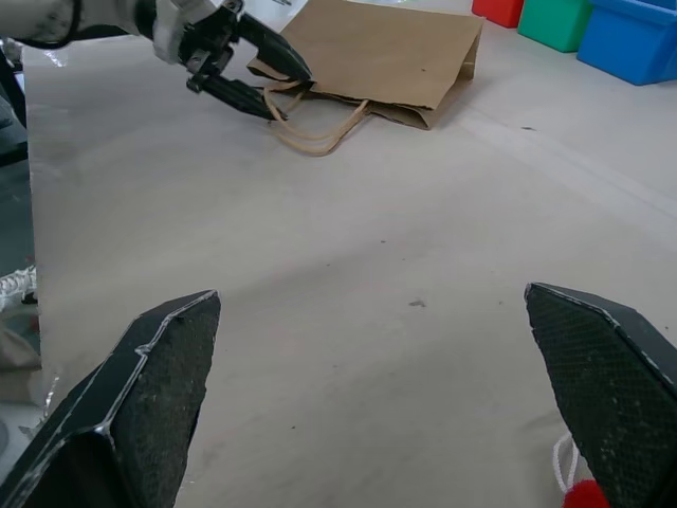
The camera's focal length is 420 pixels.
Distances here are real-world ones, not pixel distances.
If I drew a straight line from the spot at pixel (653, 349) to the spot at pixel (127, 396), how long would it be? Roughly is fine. Approximately 81mm.
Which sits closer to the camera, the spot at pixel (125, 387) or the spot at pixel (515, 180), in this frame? The spot at pixel (125, 387).
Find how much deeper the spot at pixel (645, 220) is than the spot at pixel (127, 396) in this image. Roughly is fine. Approximately 193mm.
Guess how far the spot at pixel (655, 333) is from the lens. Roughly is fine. Approximately 69mm.
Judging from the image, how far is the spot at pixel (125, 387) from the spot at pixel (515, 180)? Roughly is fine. Approximately 282mm.
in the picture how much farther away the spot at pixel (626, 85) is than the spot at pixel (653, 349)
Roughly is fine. Approximately 344mm.
